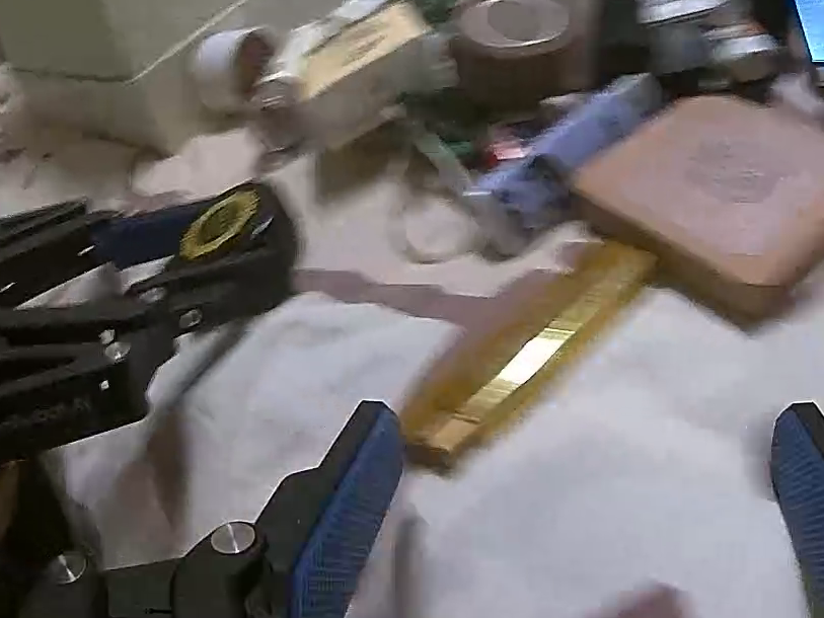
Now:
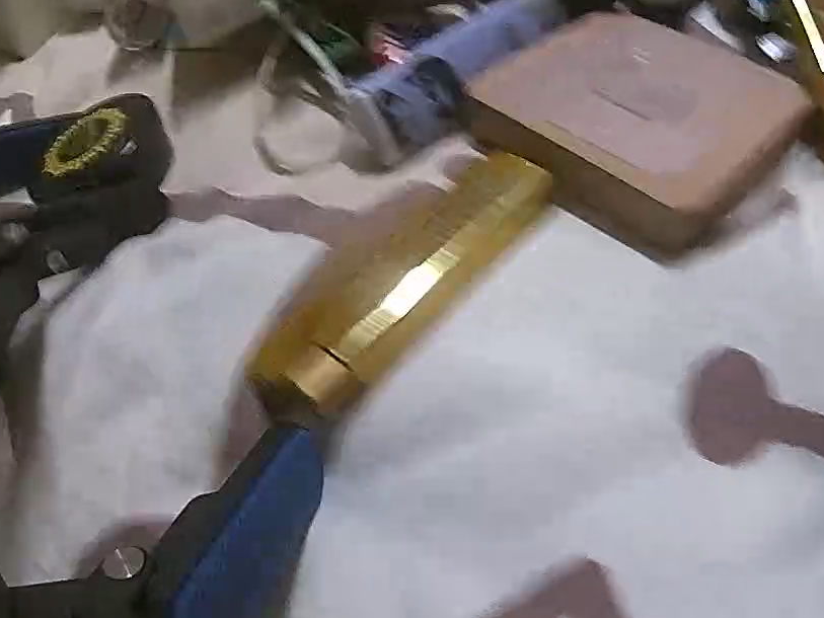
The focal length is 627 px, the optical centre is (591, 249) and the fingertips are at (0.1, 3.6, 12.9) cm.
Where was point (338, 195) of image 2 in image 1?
[468, 283]
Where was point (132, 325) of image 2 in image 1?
[292, 400]
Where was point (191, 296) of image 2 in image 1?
[338, 372]
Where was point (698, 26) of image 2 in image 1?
[780, 98]
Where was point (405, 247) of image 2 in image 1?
[524, 326]
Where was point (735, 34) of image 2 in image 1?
[816, 99]
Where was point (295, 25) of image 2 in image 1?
[423, 129]
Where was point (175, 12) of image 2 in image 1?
[311, 118]
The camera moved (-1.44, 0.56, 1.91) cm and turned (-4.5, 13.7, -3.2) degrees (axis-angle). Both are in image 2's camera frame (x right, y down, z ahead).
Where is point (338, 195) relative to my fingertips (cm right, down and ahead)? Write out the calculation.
Same point in image 1: (468, 283)
Lens distortion: too large to triangulate
Depth ~ 14.3 cm
Right of the camera ~ -6.1 cm
Down from the camera ~ -1.3 cm
Offset = (right, down, depth) - fingertips = (-6.1, -1.3, 14.3) - (0.1, 3.6, 12.9) = (-6.2, -4.9, 1.4) cm
Between the fingers? no
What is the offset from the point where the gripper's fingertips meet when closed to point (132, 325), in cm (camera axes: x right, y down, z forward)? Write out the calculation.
Same point in image 1: (292, 400)
Lens distortion: too large to triangulate
Depth ~ 11.4 cm
Right of the camera ~ -10.5 cm
Down from the camera ~ 1.7 cm
Offset = (right, down, depth) - fingertips = (-10.5, 1.7, 11.4) - (0.1, 3.6, 12.9) = (-10.6, -1.9, -1.5) cm
Between the fingers? no
